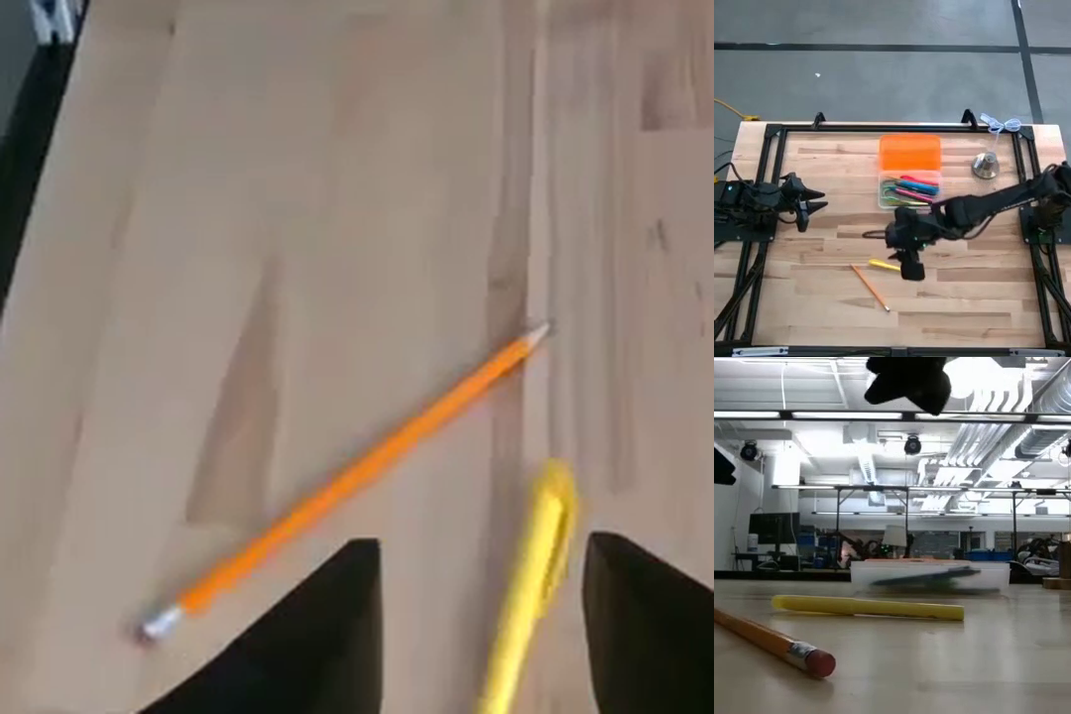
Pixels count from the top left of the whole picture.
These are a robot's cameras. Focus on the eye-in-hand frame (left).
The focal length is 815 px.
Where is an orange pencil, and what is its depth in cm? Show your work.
Position in the image: (335, 488)
Edges: (143, 639), (544, 332)
Size in pixels = √((544 − 143)² + (639 − 332)²) = 505 px
Physical size ≈ 18.5 cm
Distance = focal length × physical size ÷ size in pixels = 815 × 18.5 ÷ 505 = 29.9 cm
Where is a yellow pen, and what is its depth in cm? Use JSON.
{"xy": [511, 652], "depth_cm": 26.3}
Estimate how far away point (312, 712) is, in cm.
6.1
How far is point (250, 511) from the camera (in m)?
0.30
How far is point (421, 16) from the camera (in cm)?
37.3
